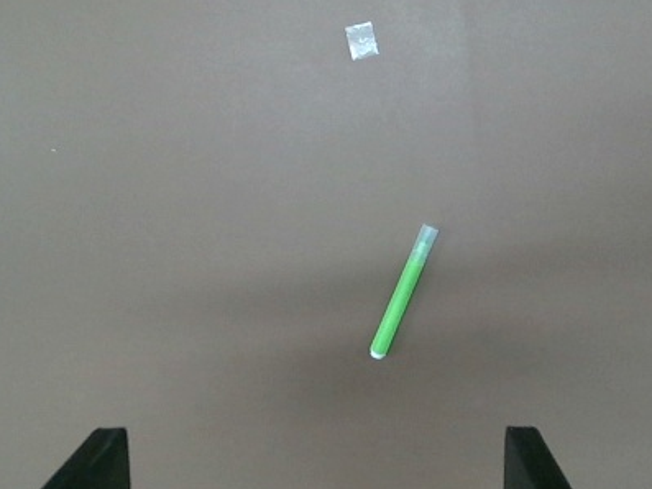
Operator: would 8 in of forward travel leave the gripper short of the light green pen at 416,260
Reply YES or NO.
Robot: YES.
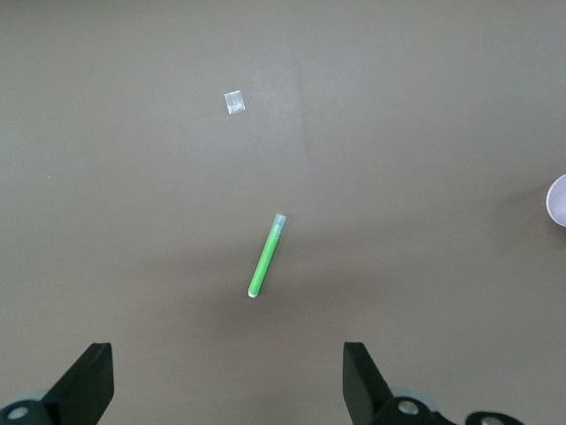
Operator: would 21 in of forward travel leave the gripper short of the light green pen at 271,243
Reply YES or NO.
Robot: NO.
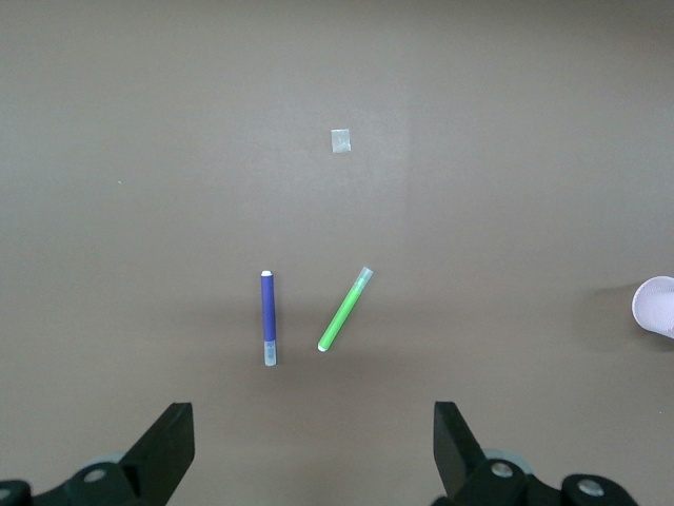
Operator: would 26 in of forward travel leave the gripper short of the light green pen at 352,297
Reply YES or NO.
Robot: NO.
